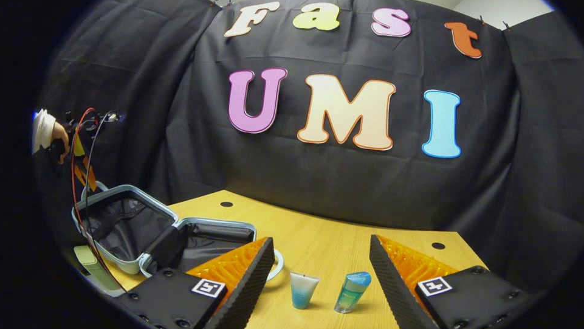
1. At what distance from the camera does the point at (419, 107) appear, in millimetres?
Approximately 573 mm.
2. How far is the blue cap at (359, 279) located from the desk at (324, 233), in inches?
About 15 in, straight-line.
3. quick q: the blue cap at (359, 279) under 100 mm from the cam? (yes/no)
no
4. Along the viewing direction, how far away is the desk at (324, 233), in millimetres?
It's roughly 623 mm from the lens.
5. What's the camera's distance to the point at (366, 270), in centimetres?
It's roughly 42 cm from the lens.
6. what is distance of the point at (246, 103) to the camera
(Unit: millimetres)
The camera is 769 mm from the point at (246, 103).
